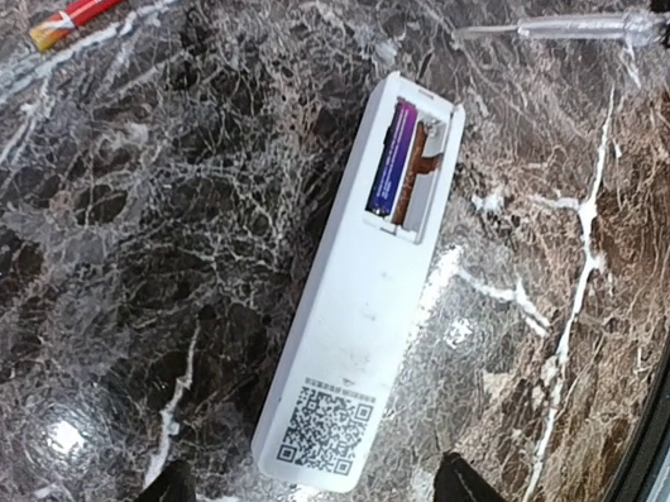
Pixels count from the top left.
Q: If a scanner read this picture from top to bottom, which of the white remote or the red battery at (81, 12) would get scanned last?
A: the white remote
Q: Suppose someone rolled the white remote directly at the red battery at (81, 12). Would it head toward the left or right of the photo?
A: left
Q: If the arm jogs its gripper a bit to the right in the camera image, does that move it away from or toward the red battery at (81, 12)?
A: away from
